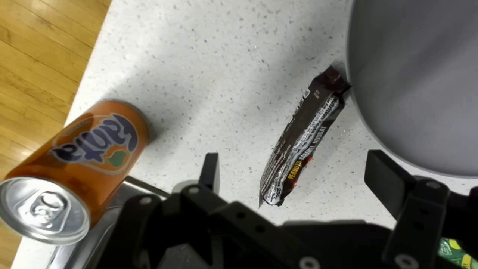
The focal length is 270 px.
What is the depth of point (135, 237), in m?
0.086
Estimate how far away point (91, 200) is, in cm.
15.9
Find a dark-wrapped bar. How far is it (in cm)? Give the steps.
Position in the image: (304, 138)
Opposite edges: (286, 126), (317, 145)
Apparent size = √((317 − 286)² + (145 − 126)²) = 36 px
Actual size ≈ 2.9 cm
Distance = focal length × actual size ÷ apparent size = 270 × 2.9 ÷ 36 = 21.8 cm
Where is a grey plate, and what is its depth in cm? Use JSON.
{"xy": [418, 93], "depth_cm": 21.7}
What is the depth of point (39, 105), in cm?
121.3
